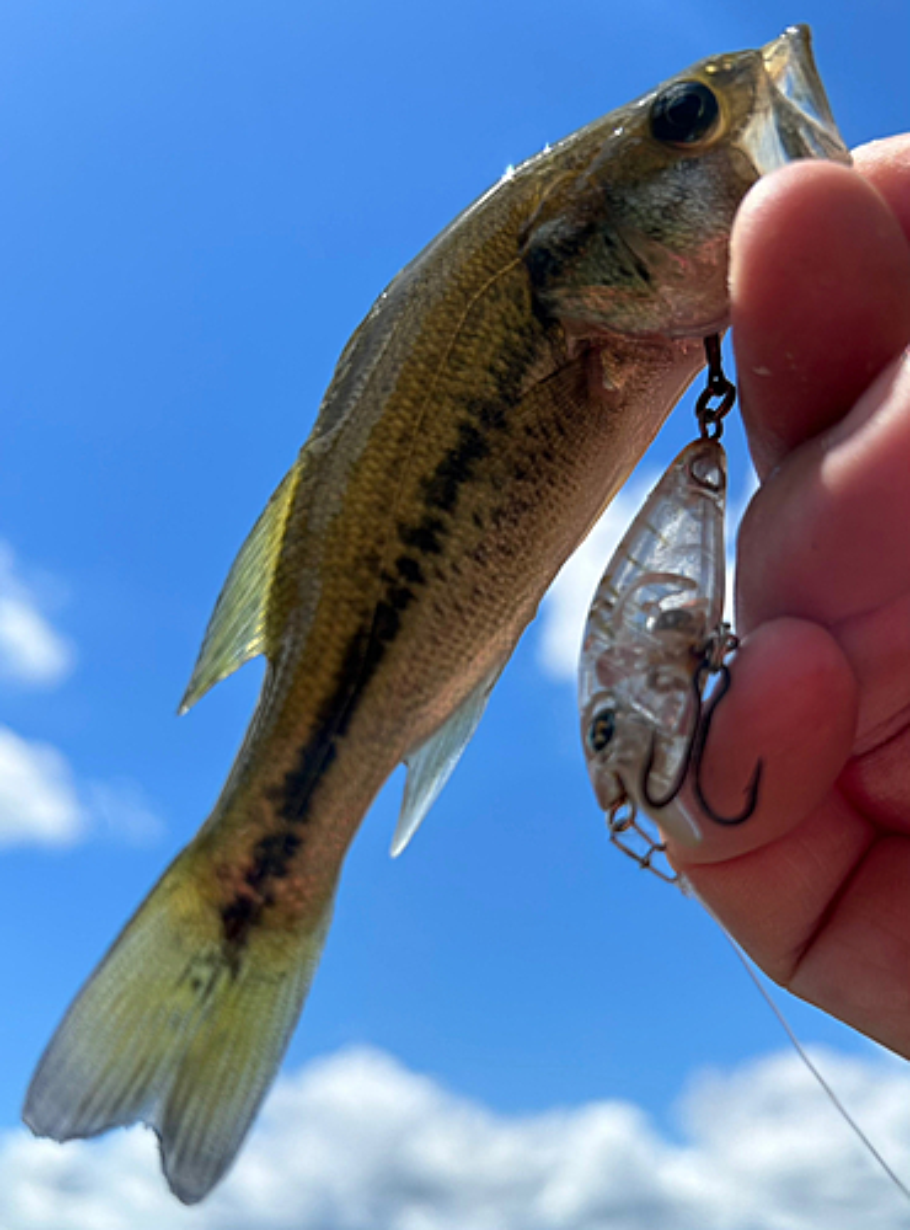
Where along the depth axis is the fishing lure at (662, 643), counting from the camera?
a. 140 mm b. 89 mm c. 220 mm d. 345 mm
a
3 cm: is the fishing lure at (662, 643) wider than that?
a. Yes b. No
b
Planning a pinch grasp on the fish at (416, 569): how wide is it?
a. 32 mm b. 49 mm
a
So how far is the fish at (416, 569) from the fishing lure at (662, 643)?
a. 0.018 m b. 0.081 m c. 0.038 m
c
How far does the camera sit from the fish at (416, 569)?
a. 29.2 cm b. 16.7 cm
b
